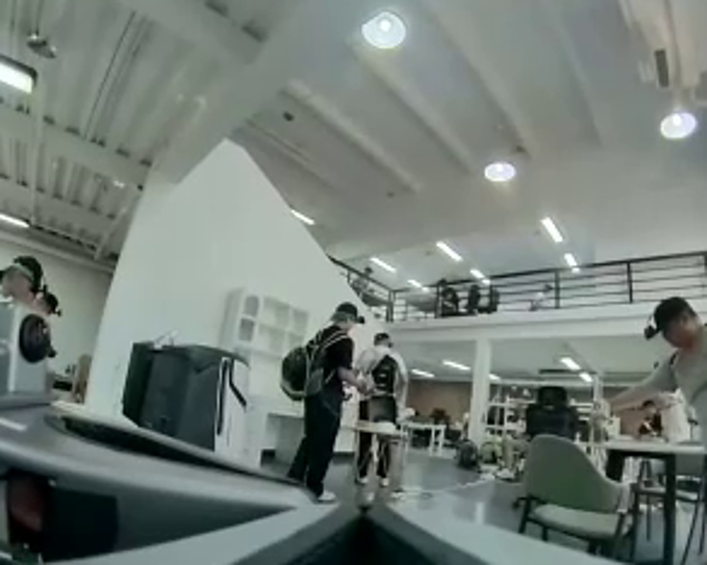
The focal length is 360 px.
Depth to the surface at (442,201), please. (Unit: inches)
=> 292.5 inches
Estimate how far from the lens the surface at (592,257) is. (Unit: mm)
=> 5711 millimeters
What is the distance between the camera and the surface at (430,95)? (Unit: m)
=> 5.322 meters
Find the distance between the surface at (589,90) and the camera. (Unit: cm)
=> 464.2 centimeters
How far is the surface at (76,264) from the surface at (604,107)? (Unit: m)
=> 8.172 meters
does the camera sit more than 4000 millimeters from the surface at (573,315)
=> yes
